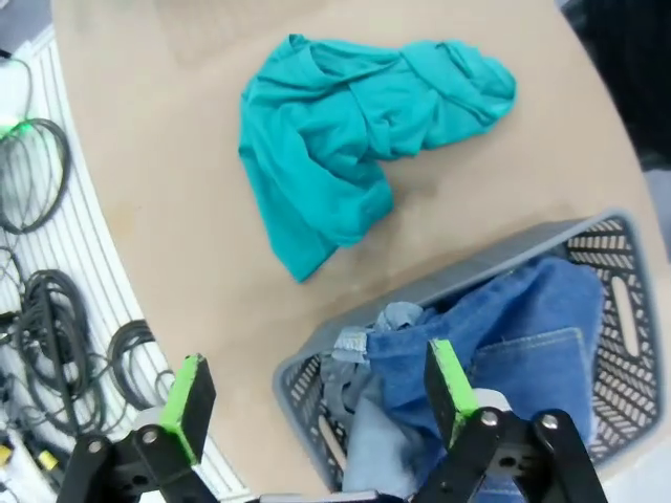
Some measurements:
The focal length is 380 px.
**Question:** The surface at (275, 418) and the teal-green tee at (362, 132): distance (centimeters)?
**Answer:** 31.0 cm

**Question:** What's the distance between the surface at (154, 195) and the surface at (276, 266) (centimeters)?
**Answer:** 16.0 cm

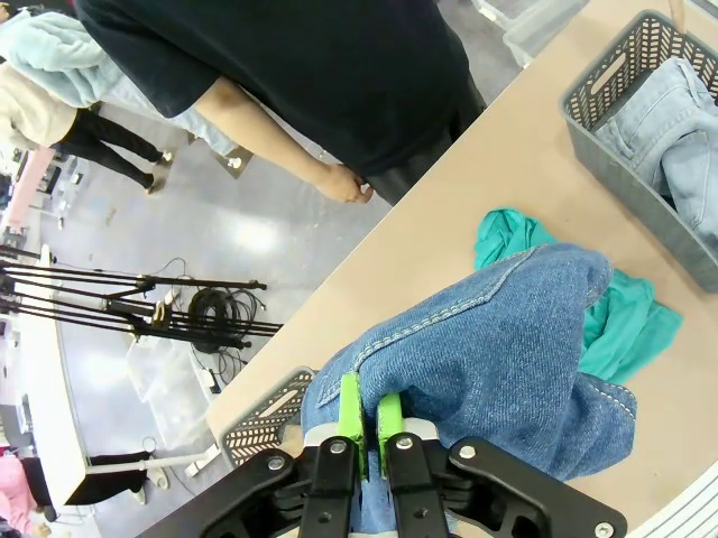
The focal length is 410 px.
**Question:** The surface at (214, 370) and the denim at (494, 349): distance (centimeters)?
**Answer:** 211.4 cm

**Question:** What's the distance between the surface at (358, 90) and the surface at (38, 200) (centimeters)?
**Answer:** 566.4 cm

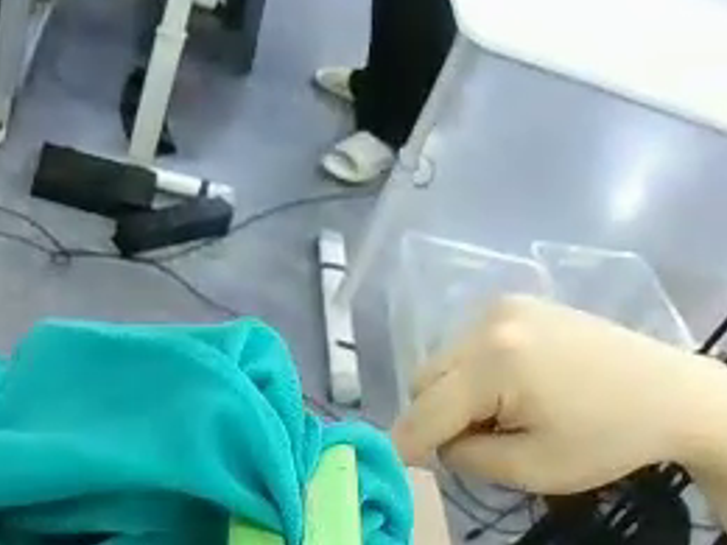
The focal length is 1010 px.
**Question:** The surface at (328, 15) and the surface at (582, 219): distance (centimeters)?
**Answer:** 136.6 cm

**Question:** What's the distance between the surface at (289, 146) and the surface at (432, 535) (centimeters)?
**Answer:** 205.1 cm

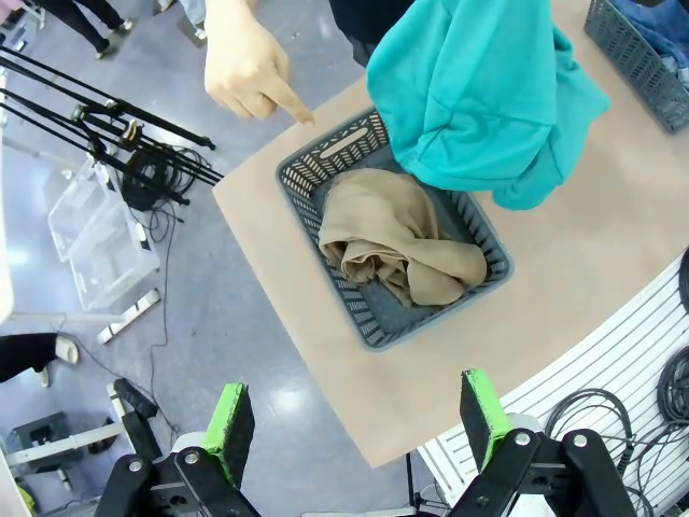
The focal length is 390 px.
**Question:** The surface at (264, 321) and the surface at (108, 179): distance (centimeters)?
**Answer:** 118.1 cm

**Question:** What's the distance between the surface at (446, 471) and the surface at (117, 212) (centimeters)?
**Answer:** 188.3 cm

